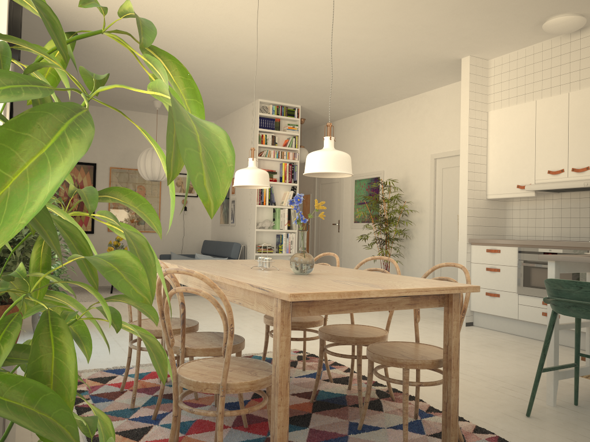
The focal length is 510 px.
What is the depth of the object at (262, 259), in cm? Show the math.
Edge pixels: (263, 243), (263, 269)
Real span ≈ 13.7 cm
Span in the image = 269 - 243 = 26 px
Depth = focal length · real span / span in the image = 510 · 13.7 / 26 = 268.7 cm
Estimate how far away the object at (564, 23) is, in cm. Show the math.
Edge pixels: (542, 27), (586, 21)
Real span ≈ 39.6 cm
Span in the image = √((586 - 542)² + (27 - 21)²) = 44 px
Depth = focal length · real span / span in the image = 510 · 39.6 / 44 = 459.0 cm
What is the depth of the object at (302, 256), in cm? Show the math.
Edge pixels: (303, 194), (303, 274)
Real span ≈ 38.7 cm
Span in the image = 274 - 194 = 80 px
Depth = focal length · real span / span in the image = 510 · 38.7 / 80 = 246.7 cm
